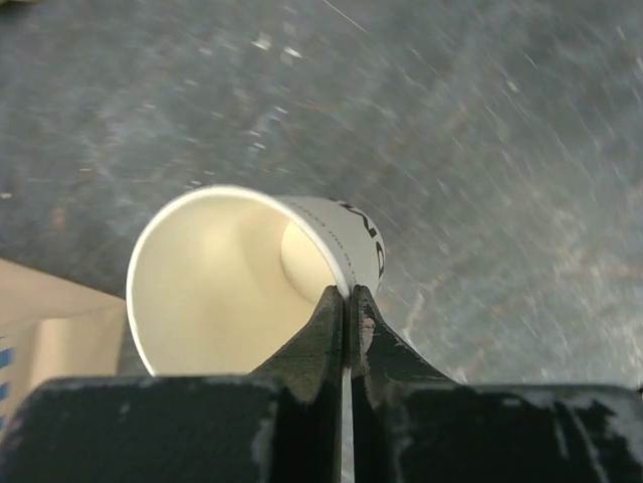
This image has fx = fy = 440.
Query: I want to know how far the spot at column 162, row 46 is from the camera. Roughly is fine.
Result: It's roughly 35cm from the lens.
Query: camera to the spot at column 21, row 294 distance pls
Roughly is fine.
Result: That's 38cm.
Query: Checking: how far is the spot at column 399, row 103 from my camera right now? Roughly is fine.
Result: I'd say 31cm.
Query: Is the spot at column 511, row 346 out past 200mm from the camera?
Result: yes
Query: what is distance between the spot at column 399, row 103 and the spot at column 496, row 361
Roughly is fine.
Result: approx 20cm
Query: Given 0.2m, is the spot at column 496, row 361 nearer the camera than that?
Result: no
